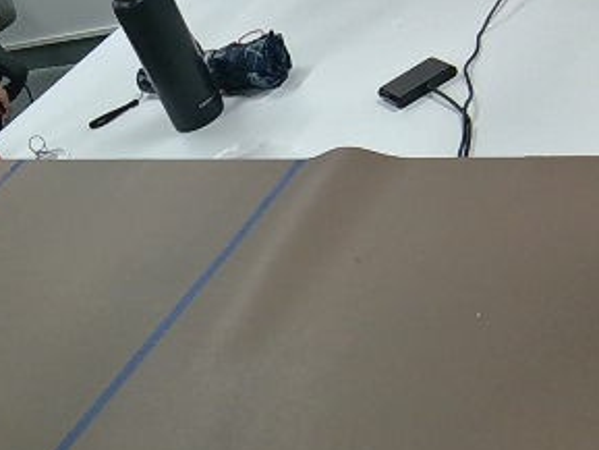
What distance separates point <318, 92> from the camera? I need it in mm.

Approximately 1146 millimetres.

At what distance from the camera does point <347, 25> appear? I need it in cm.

Approximately 126.7 centimetres.

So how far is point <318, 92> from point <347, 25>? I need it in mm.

Approximately 163 millimetres.

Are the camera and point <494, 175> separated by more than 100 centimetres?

No.

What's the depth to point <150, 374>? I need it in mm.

Approximately 653 millimetres.

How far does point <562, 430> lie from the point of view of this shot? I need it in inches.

Approximately 19.4 inches.

